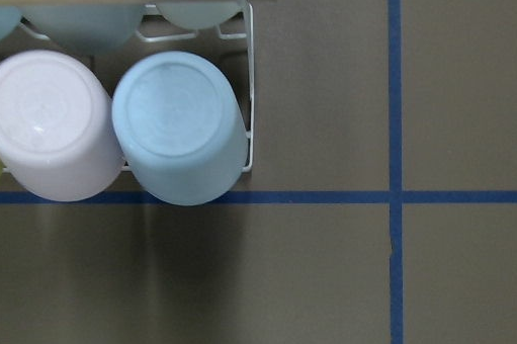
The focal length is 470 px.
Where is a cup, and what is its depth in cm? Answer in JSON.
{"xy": [45, 104], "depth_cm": 21.7}
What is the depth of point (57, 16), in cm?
25.4
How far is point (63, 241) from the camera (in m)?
0.374
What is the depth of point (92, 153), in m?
0.225
